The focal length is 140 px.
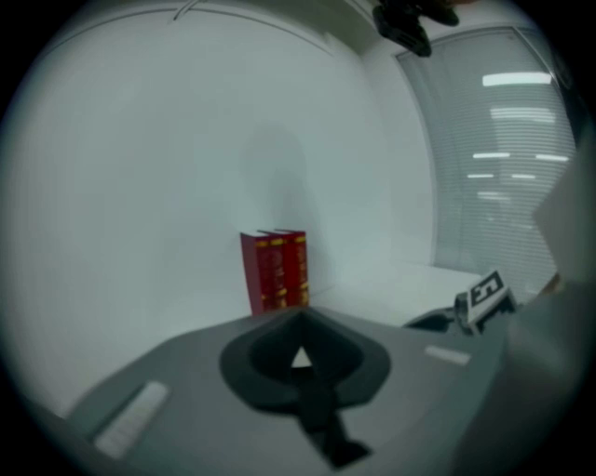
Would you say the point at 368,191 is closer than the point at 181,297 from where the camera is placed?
No

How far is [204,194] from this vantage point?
0.301 m

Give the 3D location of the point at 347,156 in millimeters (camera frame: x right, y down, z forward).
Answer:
(222, -372, 568)

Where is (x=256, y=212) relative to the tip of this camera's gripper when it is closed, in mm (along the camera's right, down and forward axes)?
(-126, -126, 270)

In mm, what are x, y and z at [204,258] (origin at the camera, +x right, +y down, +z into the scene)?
(-238, 52, 314)

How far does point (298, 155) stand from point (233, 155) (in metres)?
0.213

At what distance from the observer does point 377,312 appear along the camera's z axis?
37.9 cm

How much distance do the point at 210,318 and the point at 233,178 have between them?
0.393 meters

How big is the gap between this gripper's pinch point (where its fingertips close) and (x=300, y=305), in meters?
0.187

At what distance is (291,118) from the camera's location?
403mm

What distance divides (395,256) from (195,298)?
109.2cm

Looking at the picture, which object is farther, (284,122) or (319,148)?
(319,148)

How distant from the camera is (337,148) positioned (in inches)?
20.84

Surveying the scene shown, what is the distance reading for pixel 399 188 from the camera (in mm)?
779

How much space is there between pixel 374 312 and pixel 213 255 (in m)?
0.499

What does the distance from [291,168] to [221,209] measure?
249 millimetres

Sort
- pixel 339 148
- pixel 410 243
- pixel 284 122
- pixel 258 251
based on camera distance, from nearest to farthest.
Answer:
pixel 258 251
pixel 284 122
pixel 339 148
pixel 410 243

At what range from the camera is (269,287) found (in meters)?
0.238

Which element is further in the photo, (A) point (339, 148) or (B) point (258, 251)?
(A) point (339, 148)

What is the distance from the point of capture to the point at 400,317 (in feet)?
1.100

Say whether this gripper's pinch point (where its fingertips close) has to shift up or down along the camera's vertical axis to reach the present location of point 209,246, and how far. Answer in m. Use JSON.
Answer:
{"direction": "up", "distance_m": 0.032}

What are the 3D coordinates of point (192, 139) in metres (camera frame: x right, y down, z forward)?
(-0.272, -0.252, 0.263)

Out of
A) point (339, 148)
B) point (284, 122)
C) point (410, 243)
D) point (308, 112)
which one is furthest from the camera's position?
point (410, 243)

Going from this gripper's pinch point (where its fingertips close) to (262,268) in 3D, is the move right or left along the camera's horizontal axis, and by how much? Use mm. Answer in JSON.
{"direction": "left", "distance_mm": 70}

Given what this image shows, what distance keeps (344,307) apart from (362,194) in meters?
0.524

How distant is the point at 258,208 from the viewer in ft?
1.252

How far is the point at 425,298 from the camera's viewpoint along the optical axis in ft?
1.279
